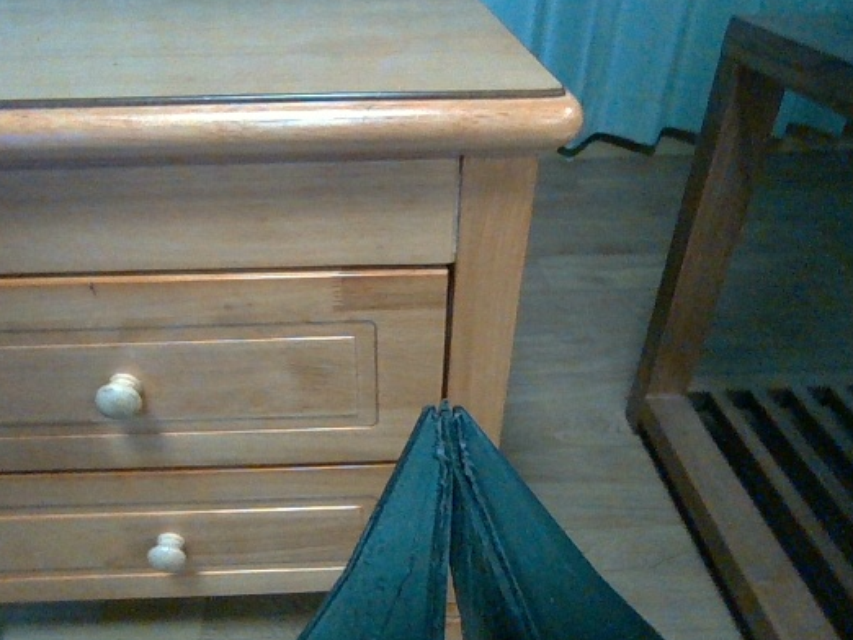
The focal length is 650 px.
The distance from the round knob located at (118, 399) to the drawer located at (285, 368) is 94 mm.
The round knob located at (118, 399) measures 26 mm across.
